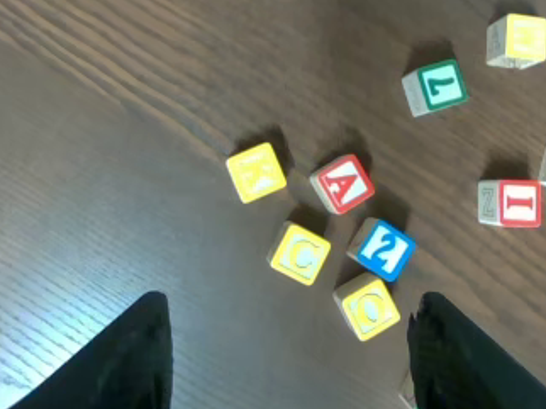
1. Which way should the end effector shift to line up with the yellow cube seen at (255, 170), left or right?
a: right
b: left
b
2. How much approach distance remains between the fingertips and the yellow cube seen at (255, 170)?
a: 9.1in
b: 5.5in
a
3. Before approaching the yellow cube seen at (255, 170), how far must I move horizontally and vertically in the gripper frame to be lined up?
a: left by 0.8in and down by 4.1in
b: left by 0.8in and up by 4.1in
a
